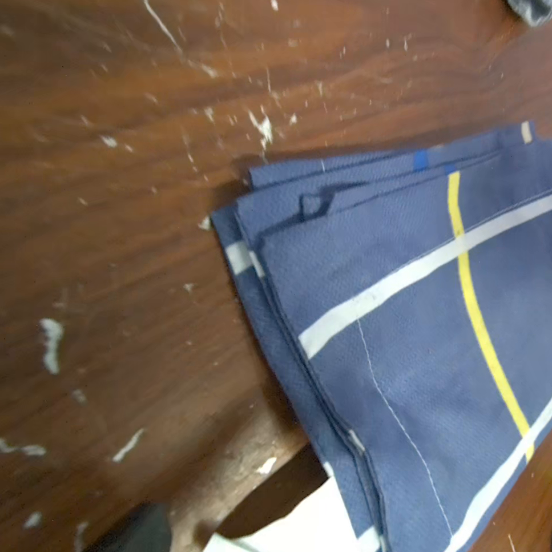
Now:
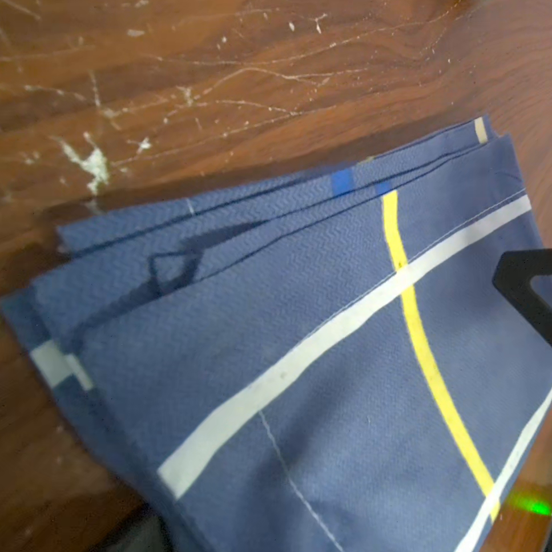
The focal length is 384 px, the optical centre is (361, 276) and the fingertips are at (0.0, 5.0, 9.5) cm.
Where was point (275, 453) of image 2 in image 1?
[365, 354]
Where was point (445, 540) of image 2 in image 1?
[487, 461]
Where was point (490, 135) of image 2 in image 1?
[534, 137]
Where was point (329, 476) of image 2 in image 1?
[399, 386]
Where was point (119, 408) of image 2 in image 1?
[280, 289]
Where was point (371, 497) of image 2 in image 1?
[430, 412]
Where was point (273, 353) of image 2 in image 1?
[368, 279]
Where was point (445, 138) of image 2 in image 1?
[497, 136]
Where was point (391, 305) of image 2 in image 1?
[450, 264]
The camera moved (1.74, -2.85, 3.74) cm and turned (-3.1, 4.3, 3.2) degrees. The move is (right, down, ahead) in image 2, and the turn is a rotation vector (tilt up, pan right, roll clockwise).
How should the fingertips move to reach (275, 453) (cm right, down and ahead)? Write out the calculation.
Match in image 1: (365, 354)
Lens distortion: small
Without the rotation = (365, 354) rotated by (3.1, -4.3, -3.2) degrees = (340, 333)
Disparity in y = 333 - 453 = -120 px
Pixels from centre = 333 - 276 = 57 px
Depth = (focal length * move down - pixels from centre * move ahead) / disparity = (384 * (-2.85) - 57 * 3.74) / (-120) = (-1094.4 - 213.18) / (-120) = -1307.58 / (-120) = 10.9 cm
Right of the camera ≈ -2.4 cm
Down from the camera ≈ 4.7 cm
Offset = (right, down, depth) - fingertips = (-2.4, 4.7, 10.9) - (0.0, 5.0, 9.5) = (-2.4, -0.3, 1.4) cm
Between the fingers? maybe
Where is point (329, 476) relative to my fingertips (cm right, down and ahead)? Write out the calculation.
Match in image 1: (399, 386)
Lens distortion: small
Without the rotation = (399, 386) rotated by (3.1, -4.3, -3.2) degrees = (375, 362)
Disparity in y = 362 - 476 = -114 px
Pixels from centre = 362 - 276 = 86 px
Depth = (focal length * move down - pixels from centre * move ahead) / disparity = (384 * (-2.85) - 86 * 3.74) / (-114) = (-1094.4 - 321.64) / (-114) = -1416.04 / (-114) = 12.4 cm
Right of the camera ≈ -1.0 cm
Down from the camera ≈ 6.1 cm
Offset = (right, down, depth) - fingertips = (-1.0, 6.1, 12.4) - (0.0, 5.0, 9.5) = (-1.0, 1.1, 2.9) cm
Between the fingers? no
